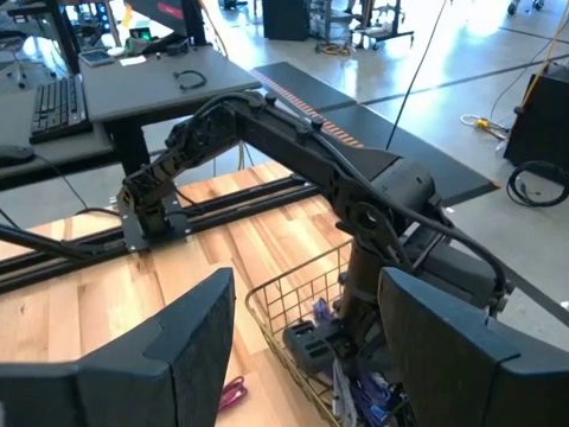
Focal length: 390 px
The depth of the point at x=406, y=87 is 3.65 metres.
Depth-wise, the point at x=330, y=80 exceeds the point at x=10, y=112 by 2.73 metres.
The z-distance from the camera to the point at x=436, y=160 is 2.59 metres.
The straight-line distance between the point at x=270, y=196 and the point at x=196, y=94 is 0.36 metres.
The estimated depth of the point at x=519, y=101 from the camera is 3.29 metres.
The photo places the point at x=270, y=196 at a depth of 0.88 metres.
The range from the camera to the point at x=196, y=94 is 1.00 metres.
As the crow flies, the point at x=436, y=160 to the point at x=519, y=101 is 1.34 metres.
